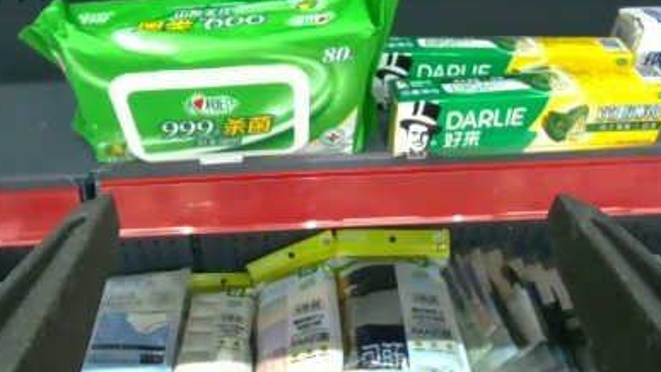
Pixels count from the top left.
(1) Which is farther out, the spot at x=17, y=202 or the spot at x=637, y=4?
(1) the spot at x=637, y=4 (2) the spot at x=17, y=202
Solution: 1
(2) Which is closest to the camera between the spot at x=470, y=137 and the spot at x=432, y=337?
(1) the spot at x=470, y=137 (2) the spot at x=432, y=337
Solution: 1
(3) the depth at the spot at x=29, y=224?
(1) 0.56m (2) 0.38m
Solution: 2
(4) Compute the depth of the spot at x=204, y=195 in camera coordinates.
(1) 0.38m (2) 0.92m (3) 0.59m
Solution: 1
(5) Using depth, how far is the spot at x=637, y=4 from the spot at x=470, y=137?
(1) 0.39m (2) 0.23m
Solution: 1
